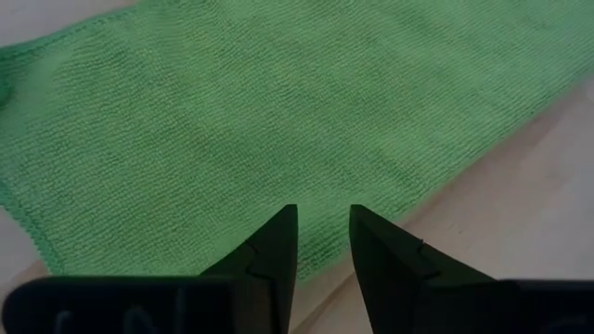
<question>is pixel (386, 38) nearer to camera compared to pixel (342, 270)</question>
<answer>no</answer>
<question>distance from camera to pixel (559, 35)?</question>
<answer>Roughly 0.174 m from the viewpoint.</answer>
<question>Range to pixel (202, 233)?</question>
<answer>Estimated at 0.129 m.</answer>
<question>Estimate the distance from the camera to pixel (342, 105).</question>
<answer>It's 0.149 m away.</answer>
<question>Tell me the distance from the camera to pixel (244, 146).</question>
<answer>The camera is 0.138 m from pixel (244, 146).</answer>
<question>What distance is pixel (357, 86) from the camera at?</question>
<answer>Maybe 0.152 m.</answer>
